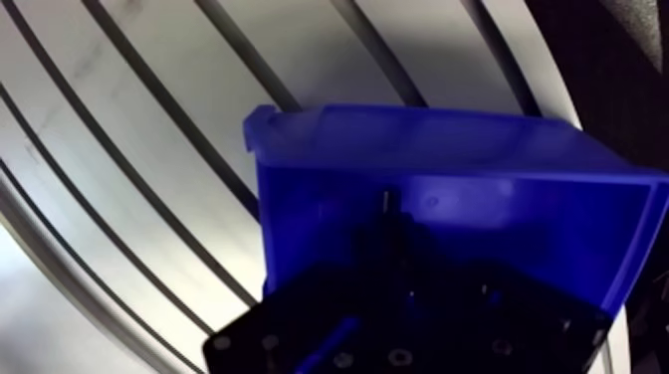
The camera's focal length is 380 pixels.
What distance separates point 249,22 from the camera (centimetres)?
The depth is 16.3 centimetres.

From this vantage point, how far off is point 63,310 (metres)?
That's 0.256 metres.

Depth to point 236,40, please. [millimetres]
Around 171 millimetres.

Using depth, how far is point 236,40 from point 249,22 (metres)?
Roughly 0.013 metres in a straight line.

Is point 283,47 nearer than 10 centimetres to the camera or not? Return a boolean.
False

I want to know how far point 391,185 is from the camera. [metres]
Around 0.192 metres.

